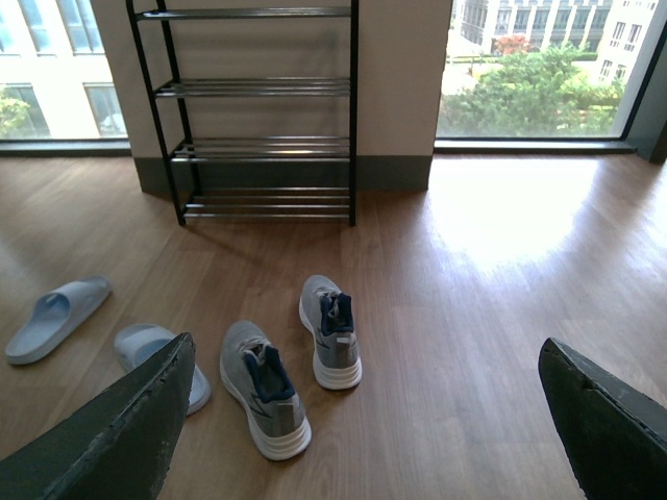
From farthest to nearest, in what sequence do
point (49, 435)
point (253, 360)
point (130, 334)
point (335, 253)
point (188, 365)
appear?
point (335, 253) → point (130, 334) → point (253, 360) → point (188, 365) → point (49, 435)

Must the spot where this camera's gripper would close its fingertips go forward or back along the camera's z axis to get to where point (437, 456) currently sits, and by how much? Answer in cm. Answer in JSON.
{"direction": "forward", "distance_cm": 52.8}

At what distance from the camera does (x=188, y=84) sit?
3.722 feet

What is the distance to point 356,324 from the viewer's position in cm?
85.7

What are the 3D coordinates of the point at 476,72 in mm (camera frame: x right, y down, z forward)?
(582, -743, 1678)

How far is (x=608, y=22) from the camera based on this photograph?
156.4 cm

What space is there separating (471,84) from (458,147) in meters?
0.26

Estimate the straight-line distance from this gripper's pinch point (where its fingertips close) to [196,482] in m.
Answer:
0.62

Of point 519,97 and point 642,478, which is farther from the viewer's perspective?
point 519,97

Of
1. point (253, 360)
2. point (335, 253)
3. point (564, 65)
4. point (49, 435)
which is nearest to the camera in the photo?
point (49, 435)

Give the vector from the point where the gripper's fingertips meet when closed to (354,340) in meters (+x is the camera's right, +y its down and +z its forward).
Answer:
(0.028, 0.122, 0.603)

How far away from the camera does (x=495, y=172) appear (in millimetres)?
1572

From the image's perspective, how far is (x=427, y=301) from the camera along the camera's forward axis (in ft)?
3.02

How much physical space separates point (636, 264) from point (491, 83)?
3.210 feet

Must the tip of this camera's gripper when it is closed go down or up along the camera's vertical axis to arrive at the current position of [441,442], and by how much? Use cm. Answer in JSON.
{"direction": "down", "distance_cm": 27.2}

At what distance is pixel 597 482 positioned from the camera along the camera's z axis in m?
0.08

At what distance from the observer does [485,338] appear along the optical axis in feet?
2.71

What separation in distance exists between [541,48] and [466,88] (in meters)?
0.31

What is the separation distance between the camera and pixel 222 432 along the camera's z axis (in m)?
0.66

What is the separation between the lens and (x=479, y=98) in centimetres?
172.9

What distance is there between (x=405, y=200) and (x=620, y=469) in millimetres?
1325

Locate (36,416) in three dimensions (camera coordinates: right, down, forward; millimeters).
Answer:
(-490, 267, 679)

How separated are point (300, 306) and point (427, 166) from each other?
751 mm

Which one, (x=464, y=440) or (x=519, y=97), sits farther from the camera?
(x=519, y=97)

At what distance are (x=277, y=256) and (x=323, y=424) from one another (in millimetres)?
494

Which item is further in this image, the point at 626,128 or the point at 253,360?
the point at 626,128

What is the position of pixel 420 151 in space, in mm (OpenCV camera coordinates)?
(261, -311, 1248)
